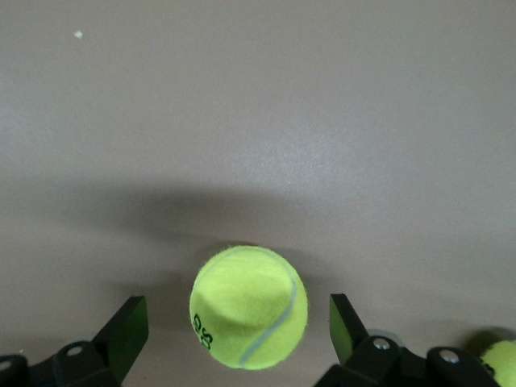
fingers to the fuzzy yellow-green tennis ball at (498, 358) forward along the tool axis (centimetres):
2.1
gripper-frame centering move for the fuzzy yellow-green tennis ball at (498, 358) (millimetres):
158 right, 44 down
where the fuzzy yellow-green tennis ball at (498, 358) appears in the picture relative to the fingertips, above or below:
below
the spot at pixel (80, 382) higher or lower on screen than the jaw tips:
lower
